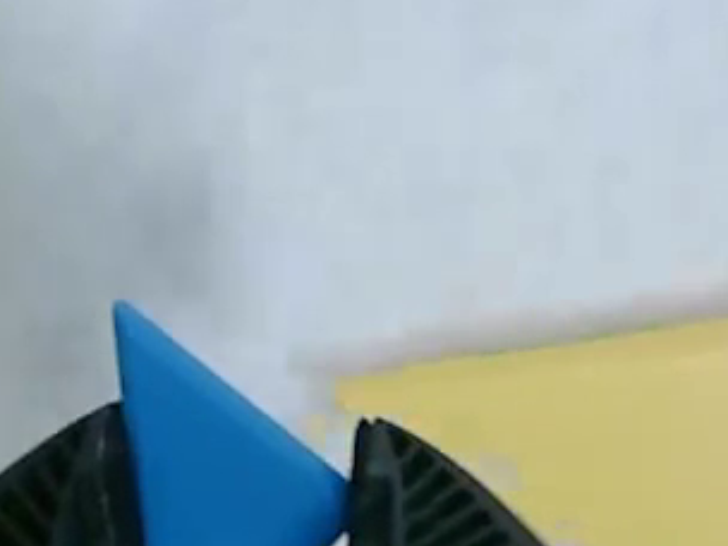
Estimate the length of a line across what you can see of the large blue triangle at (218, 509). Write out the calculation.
Actual size ≈ 2.3 cm
Edge pixels: (142, 518), (342, 496)
Size in pixels = √((342 − 142)² + (518 − 496)²) = 201 px
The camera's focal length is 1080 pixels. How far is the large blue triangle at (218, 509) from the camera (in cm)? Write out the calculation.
Distance from the camera = focal length × actual size ÷ size in pixels = 1080 × 2.3 ÷ 201 = 12.4 cm
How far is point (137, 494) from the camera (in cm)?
12.2
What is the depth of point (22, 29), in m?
0.136
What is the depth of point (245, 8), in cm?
13.4
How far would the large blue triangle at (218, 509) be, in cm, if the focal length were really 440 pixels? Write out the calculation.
Distance from the camera = focal length × actual size ÷ size in pixels = 440 × 2.3 ÷ 201 = 5.0 cm
